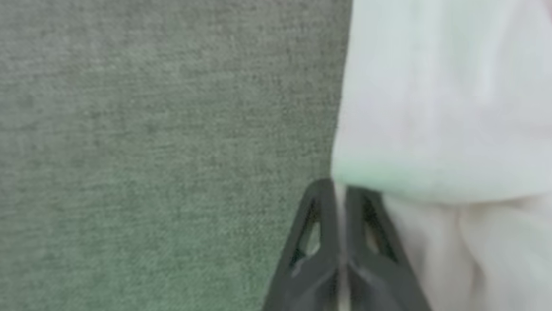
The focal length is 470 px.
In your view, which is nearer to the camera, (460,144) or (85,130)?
(460,144)

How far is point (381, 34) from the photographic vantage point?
0.311 ft

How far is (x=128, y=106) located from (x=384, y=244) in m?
0.064

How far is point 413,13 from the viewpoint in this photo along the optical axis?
0.093m

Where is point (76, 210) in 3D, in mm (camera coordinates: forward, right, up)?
(113, -44, -12)

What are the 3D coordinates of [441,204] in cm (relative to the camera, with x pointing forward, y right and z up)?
(9.4, 3.4, -1.0)

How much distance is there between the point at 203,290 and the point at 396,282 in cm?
5.6

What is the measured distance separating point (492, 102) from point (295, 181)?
0.046 meters

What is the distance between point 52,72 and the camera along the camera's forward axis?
109 mm

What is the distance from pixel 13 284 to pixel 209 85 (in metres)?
0.063

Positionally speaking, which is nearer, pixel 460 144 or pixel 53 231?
pixel 460 144

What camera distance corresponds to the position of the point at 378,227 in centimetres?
8.7

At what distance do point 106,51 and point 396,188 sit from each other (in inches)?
2.75

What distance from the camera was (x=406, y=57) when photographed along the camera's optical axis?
0.307ft

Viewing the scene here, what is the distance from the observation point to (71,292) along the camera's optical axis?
115 mm

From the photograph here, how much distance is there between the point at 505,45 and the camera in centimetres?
8.7

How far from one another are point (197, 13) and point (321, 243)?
0.058m

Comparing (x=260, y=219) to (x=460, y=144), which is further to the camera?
(x=260, y=219)

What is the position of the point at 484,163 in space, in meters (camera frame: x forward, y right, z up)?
(0.088, 0.041, -0.002)

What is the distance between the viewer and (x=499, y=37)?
88mm

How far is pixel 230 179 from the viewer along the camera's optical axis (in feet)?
0.360
